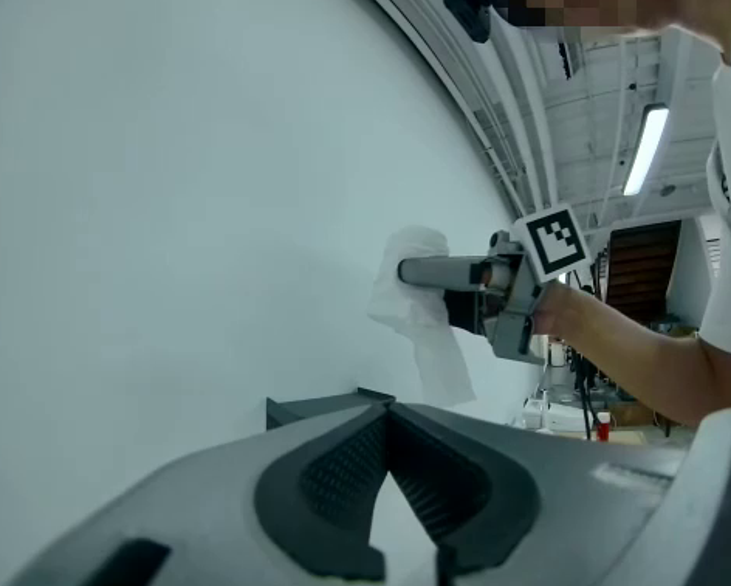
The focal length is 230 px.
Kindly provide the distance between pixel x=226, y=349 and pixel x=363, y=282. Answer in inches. They're about 10.8in apart.
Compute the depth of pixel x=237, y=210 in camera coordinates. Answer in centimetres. 29.2cm or so.
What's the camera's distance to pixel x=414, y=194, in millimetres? Its depth is about 667mm.
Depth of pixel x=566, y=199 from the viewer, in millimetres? Close to 2284mm.
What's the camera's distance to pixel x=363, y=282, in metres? About 0.461m.
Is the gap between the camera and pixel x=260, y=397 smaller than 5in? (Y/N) N
